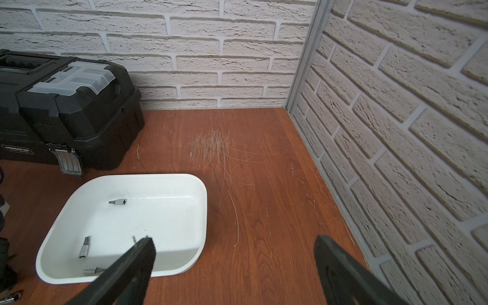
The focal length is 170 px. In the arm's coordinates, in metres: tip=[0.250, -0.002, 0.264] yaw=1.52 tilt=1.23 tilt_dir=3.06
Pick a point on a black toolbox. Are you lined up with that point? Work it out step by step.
Black toolbox: at (72, 120)
Going straight down, the gripper lands at: (223, 300)
Offset right in the picture ~ -0.294 m
Offset up in the picture ~ 0.221 m
Picture right, in the arm's axes = (cos(yaw), sin(yaw)) = (cos(1.52), sin(1.52)) = (0.051, 0.999)
Picture up, in the arm's axes = (-sin(yaw), cos(yaw)) = (-0.999, 0.051)
Move = offset right * picture right + offset up * picture up = -0.294 * (0.051, 0.999) + 0.221 * (-0.999, 0.051) = (-0.236, -0.282) m
Target = tip + move = (0.250, -0.002) + (-0.236, -0.282) = (0.014, -0.284) m
Length of the move = sqrt((-0.236)**2 + (-0.282)**2) = 0.368 m
Lined up (within 0.02 m)? 0.368 >= 0.02, so no
